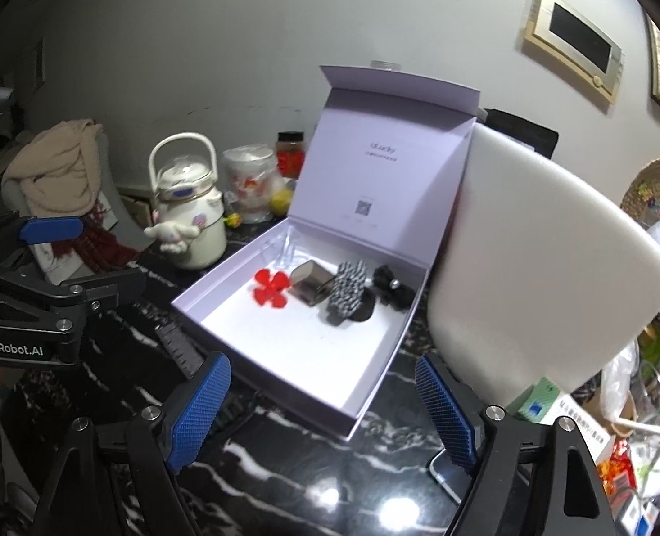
Question: How far does the camera sit from point x=474, y=290? No need to be exact. Spell it out.
Answer: Twenty-seven centimetres

Question: Next, the distance between point x=192, y=315 and point x=321, y=515. No need to be exact. Spell it out.
Answer: Twenty-five centimetres

Question: More than 53 centimetres between the camera and point x=192, y=315?
Answer: No

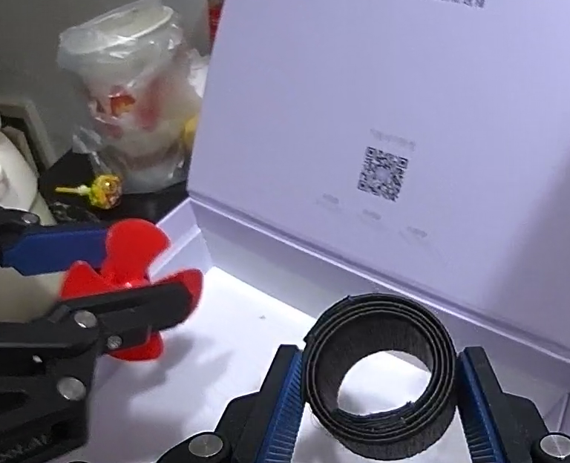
Question: How far does the camera sit from point x=81, y=312? No need to be exact. Spell it out.
Answer: Thirteen centimetres

Question: Next, the distance between point x=230, y=338 and point x=81, y=312. No need to be exact. Spell it out.
Answer: Thirteen centimetres

Question: More than 17 centimetres between the camera and point x=150, y=28?
Answer: Yes

